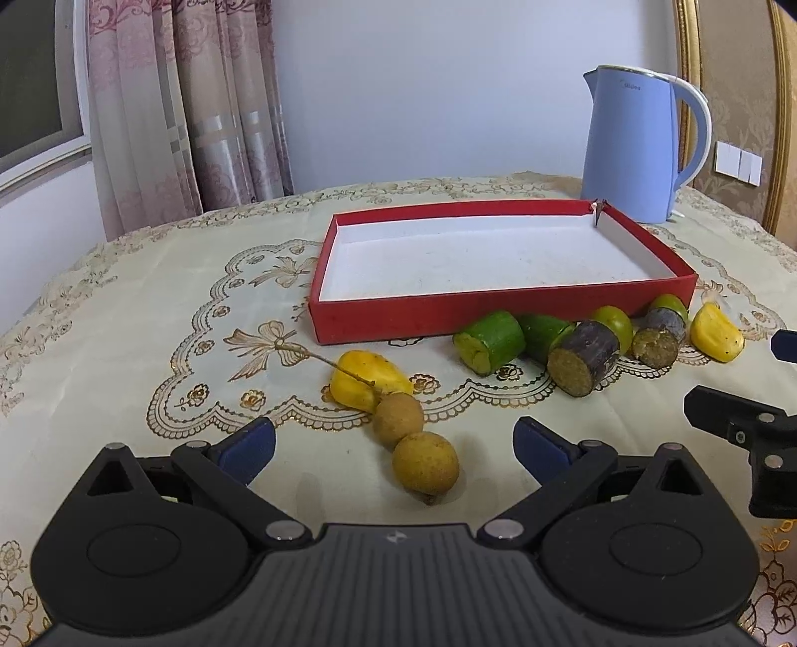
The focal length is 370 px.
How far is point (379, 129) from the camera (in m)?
1.107
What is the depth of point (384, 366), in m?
0.205
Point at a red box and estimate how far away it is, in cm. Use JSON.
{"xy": [399, 274], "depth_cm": 32.9}
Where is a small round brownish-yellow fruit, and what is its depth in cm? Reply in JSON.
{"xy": [424, 459], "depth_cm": 15.5}
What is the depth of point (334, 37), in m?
0.943
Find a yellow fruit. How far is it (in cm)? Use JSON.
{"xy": [372, 367], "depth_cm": 20.1}
